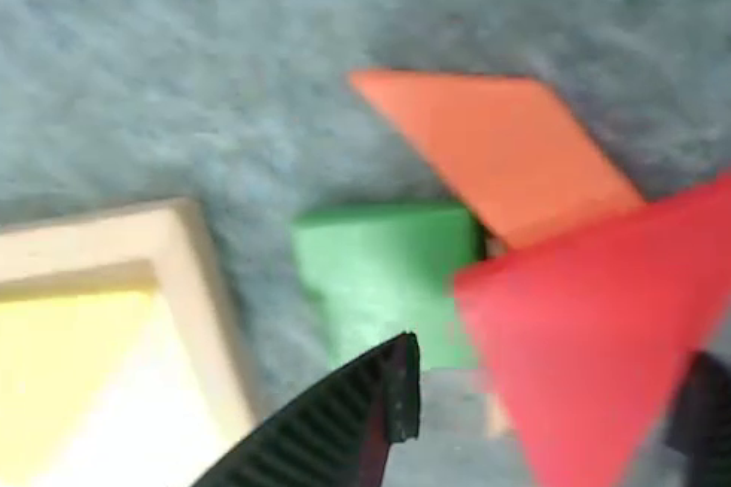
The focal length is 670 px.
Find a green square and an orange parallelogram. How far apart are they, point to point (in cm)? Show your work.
Green square: at (372, 274), depth ≈ 13.5 cm
Orange parallelogram: at (492, 146), depth ≈ 12.4 cm
Gap in the image plane ≈ 3.3 cm
Depth gap = 13.5 - 12.4 = 1.1 cm
Total distance = √(gap in the image plane² + depth gap²) = √(3.3² + 1.1²) = 3.5 cm
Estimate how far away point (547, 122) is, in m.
0.12
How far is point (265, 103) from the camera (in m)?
0.13
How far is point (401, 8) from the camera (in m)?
0.12
